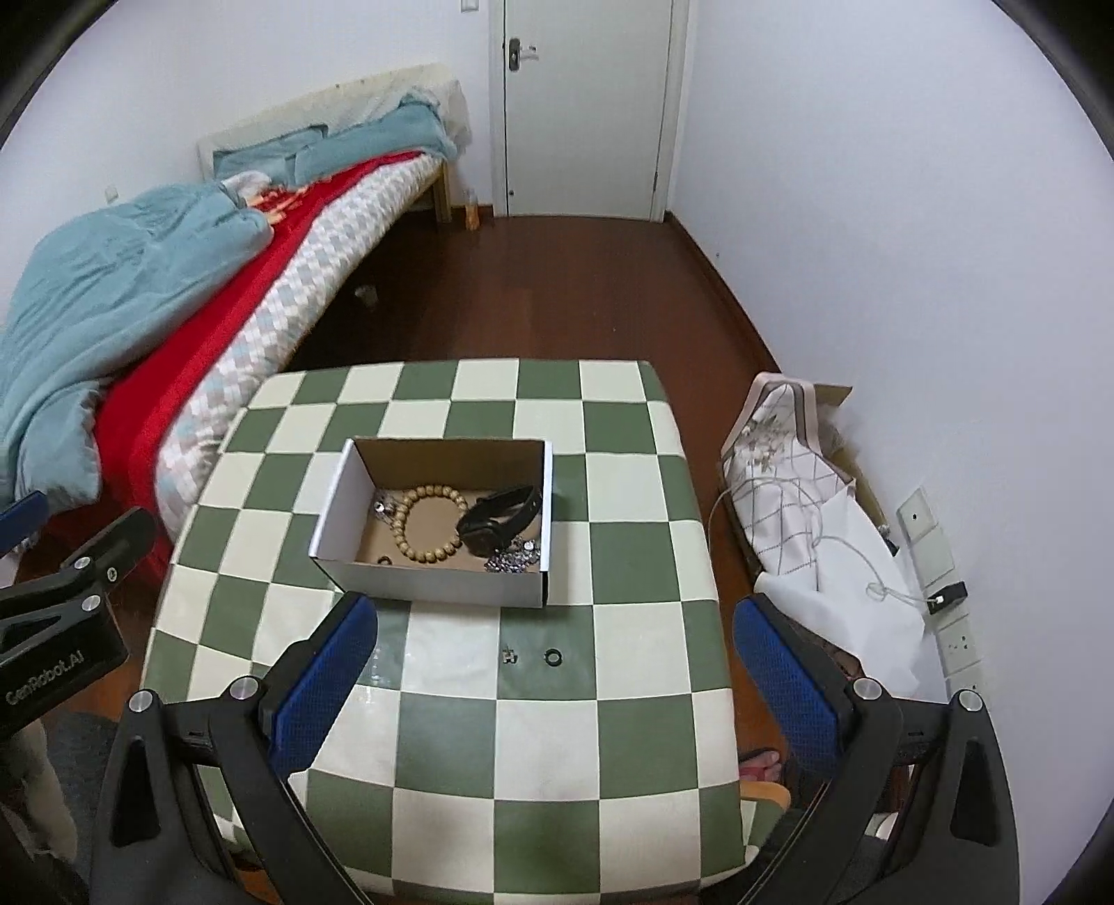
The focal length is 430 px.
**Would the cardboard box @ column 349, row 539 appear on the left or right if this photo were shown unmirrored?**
Left

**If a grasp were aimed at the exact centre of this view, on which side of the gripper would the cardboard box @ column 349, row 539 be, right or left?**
Left

